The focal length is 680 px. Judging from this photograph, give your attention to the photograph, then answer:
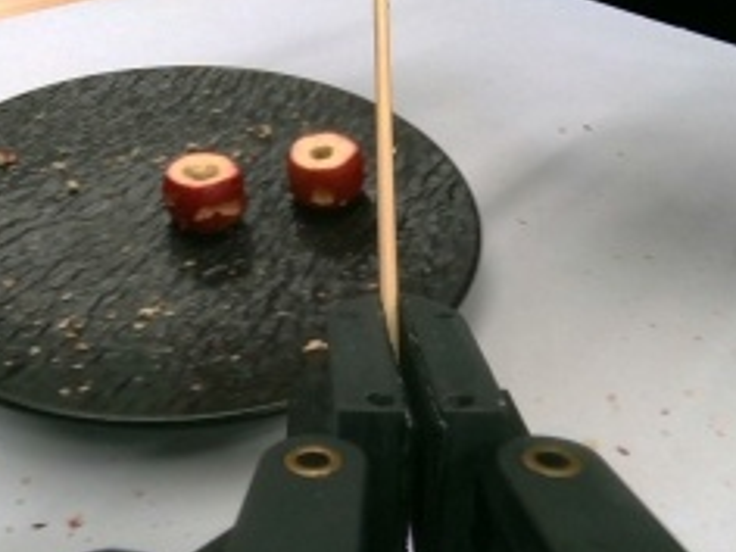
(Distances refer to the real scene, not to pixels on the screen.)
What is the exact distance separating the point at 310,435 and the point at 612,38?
452 millimetres

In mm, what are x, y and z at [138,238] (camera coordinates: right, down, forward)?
(-82, -13, 238)

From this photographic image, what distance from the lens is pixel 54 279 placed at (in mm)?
214

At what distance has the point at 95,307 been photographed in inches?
8.14

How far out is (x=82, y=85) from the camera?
0.294m

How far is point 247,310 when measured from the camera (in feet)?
0.705

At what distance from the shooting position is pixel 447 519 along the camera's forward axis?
0.076 m

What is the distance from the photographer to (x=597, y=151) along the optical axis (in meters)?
0.344

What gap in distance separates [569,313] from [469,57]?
0.222 metres

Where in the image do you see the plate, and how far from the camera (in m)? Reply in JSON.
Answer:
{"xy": [45, 269], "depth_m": 0.217}

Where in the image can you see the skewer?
(382, 176)

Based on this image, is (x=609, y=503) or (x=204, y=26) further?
(x=204, y=26)

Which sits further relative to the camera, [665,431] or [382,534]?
[665,431]

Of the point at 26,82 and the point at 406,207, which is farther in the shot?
the point at 26,82

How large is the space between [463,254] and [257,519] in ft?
0.585

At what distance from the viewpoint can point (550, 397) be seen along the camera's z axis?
0.710 feet

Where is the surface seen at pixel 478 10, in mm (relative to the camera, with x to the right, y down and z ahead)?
(74, -180, 478)

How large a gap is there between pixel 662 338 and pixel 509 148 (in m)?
0.130

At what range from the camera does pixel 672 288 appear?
0.266 m
